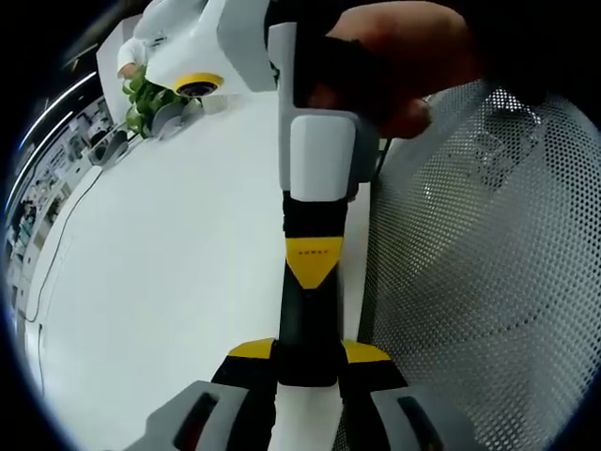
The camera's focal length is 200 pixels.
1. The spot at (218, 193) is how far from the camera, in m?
0.211
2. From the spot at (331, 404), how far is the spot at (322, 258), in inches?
3.9
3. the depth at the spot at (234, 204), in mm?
199
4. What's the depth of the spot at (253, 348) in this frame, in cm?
8.4
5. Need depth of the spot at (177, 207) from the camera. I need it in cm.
20.3
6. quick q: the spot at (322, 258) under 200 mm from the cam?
yes
